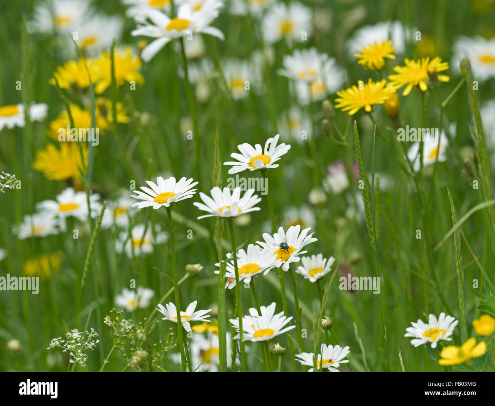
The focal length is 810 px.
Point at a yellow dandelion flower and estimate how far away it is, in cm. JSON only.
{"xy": [417, 74], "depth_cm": 52.8}
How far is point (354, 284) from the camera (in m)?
0.66
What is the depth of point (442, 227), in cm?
67.1
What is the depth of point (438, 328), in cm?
44.9
